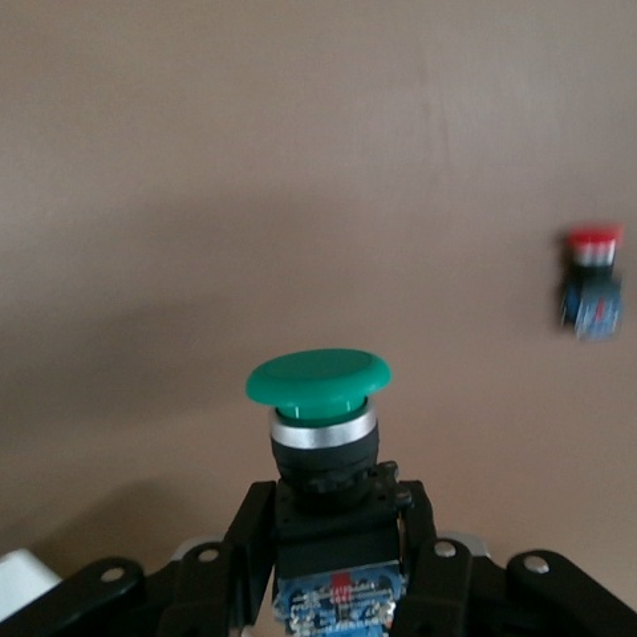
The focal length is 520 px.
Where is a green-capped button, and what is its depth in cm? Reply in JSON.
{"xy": [319, 385], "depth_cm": 13.7}
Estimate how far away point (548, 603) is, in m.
0.096
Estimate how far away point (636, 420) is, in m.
0.439
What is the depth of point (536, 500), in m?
0.452
